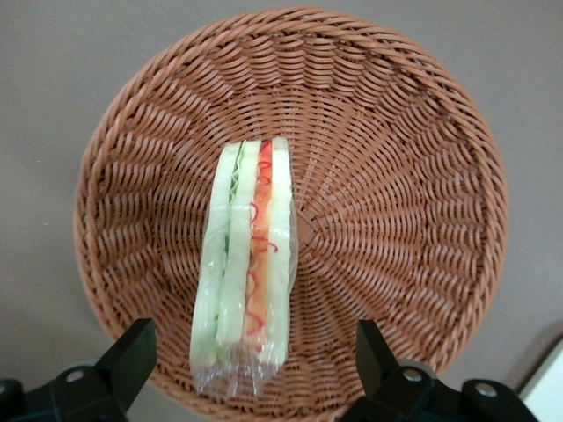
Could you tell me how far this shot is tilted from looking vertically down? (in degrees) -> 8
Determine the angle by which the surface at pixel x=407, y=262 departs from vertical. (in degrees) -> 78
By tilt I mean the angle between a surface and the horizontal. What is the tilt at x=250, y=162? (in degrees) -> 41
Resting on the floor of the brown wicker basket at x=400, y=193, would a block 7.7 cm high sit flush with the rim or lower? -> No
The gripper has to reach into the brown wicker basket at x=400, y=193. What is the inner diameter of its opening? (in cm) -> 27.1
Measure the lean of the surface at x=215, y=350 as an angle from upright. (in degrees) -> 72
